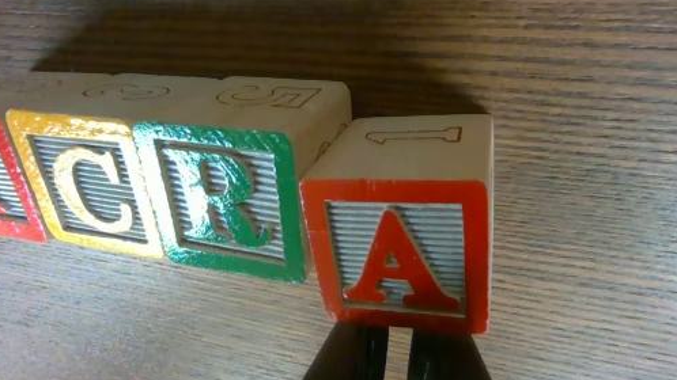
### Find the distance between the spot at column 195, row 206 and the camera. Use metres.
0.084 metres

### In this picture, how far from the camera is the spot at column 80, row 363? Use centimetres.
18.7 centimetres

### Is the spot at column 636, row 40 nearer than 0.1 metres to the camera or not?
Yes

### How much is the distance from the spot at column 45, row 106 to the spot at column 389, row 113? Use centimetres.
6.8 centimetres

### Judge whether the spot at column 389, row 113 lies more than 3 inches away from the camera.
Yes

